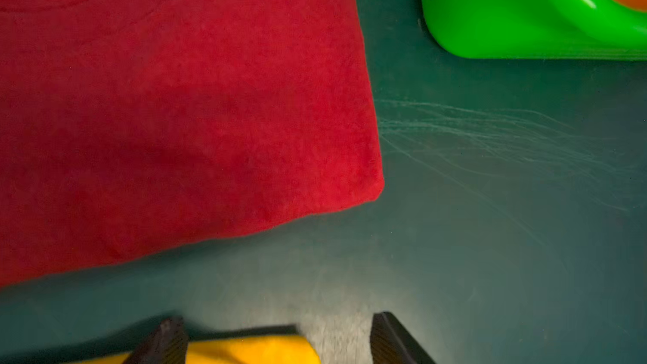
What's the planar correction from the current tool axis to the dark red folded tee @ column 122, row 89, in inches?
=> left: 3.3, then up: 1.6
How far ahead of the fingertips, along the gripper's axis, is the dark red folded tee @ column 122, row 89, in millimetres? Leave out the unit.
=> 84
